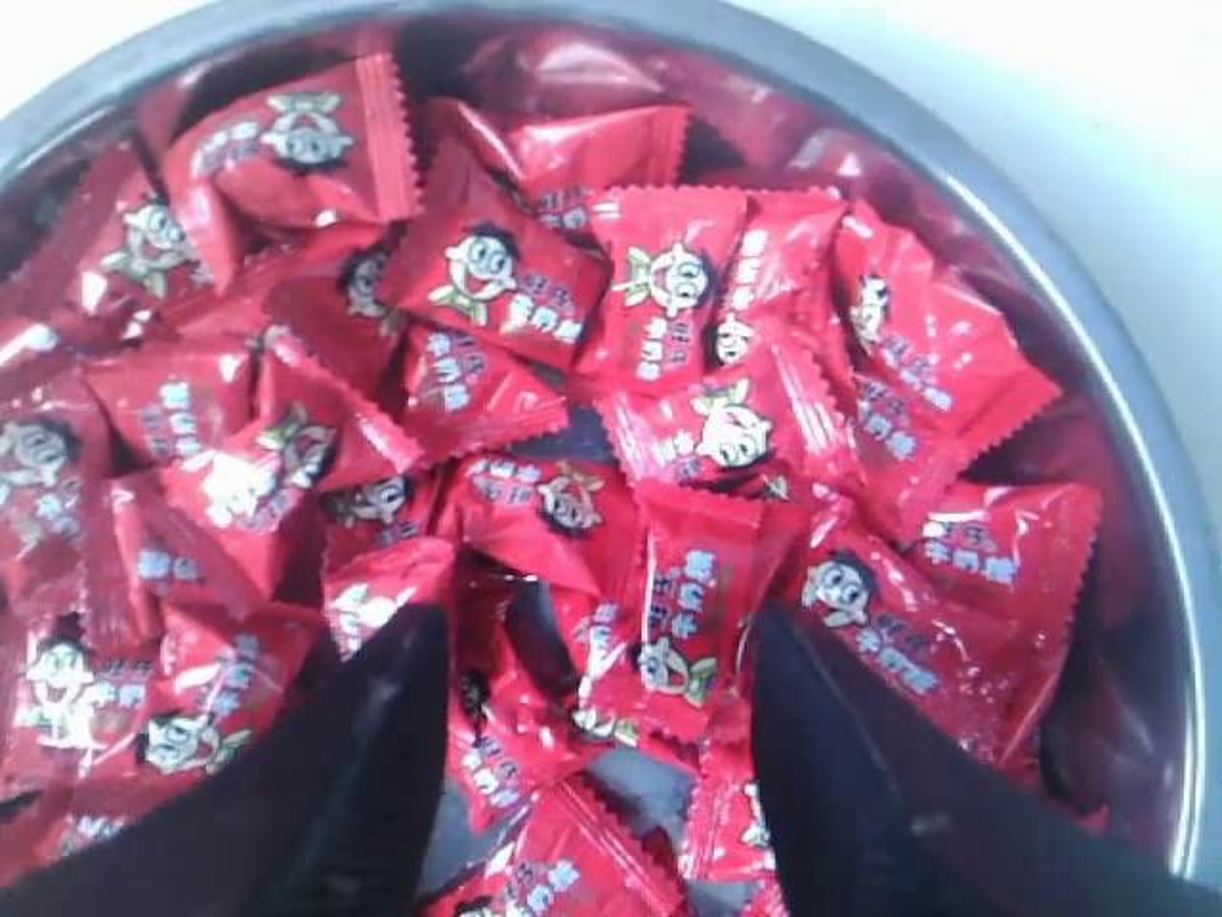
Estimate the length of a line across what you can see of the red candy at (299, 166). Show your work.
Physical span ≈ 4.0 cm
Opposite edges: (178, 215), (405, 125)
Span in pixels = √((405 - 178)² + (215 - 125)²) = 244 px
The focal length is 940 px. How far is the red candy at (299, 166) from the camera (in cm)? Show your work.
Distance = focal length · physical span / span in pixels = 940 · 4.0 / 244 = 15.4 cm
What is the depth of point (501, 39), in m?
0.154
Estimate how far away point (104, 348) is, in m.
0.164
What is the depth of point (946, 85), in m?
0.185
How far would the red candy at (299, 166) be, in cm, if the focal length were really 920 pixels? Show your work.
Distance = focal length · physical span / span in pixels = 920 · 4.0 / 244 = 15.1 cm
